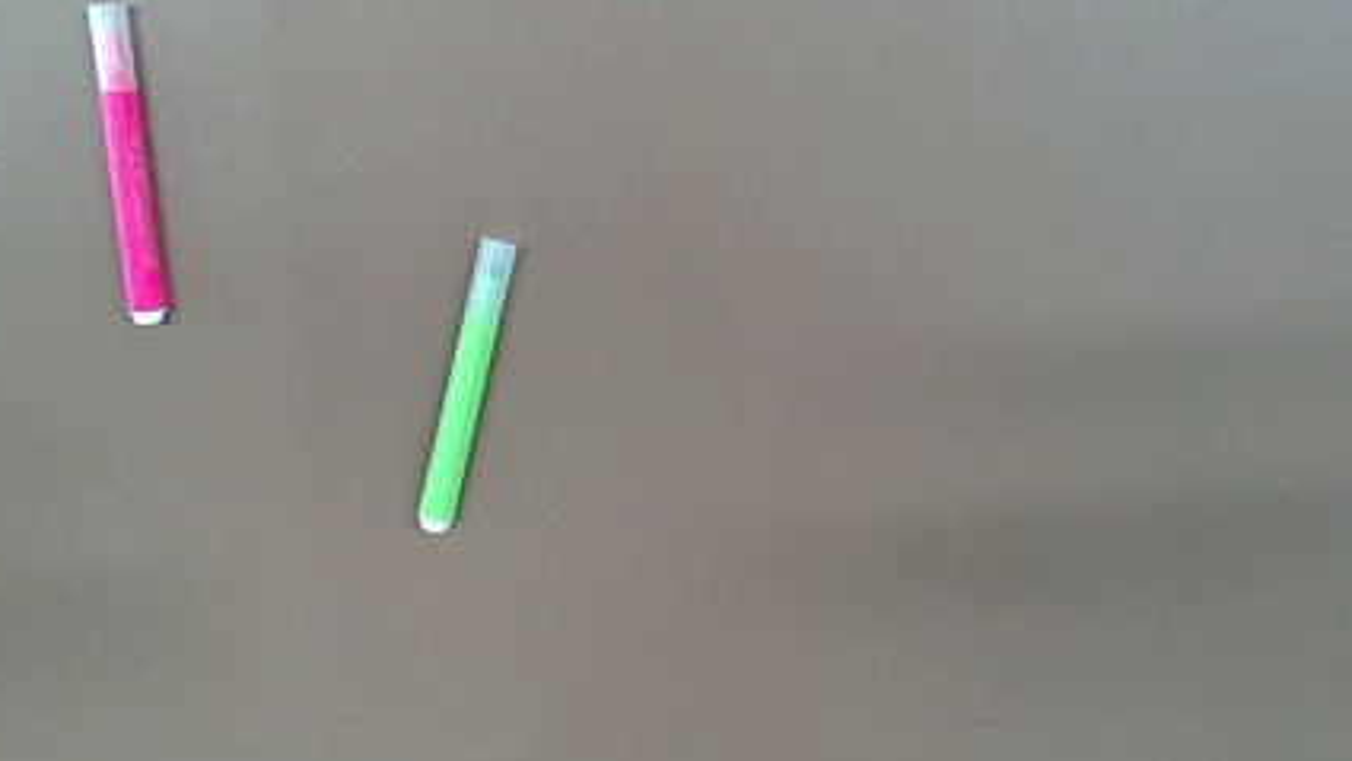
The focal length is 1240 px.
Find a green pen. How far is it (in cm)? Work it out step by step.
Location: (497, 256)
Opposite edges: (433, 531), (499, 239)
Size in the image = √((499 - 433)² + (531 - 239)²) = 299 px
True size ≈ 13.3 cm
Depth = focal length · true size / size in the image = 1240 · 13.3 / 299 = 55.2 cm
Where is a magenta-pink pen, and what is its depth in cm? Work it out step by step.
Location: (138, 234)
Opposite edges: (107, 5), (150, 324)
Size in the image = √((150 - 107)² + (324 - 5)²) = 322 px
True size ≈ 13.3 cm
Depth = focal length · true size / size in the image = 1240 · 13.3 / 322 = 51.2 cm
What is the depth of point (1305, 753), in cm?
58.2
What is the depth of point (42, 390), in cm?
54.4
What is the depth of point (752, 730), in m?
0.579
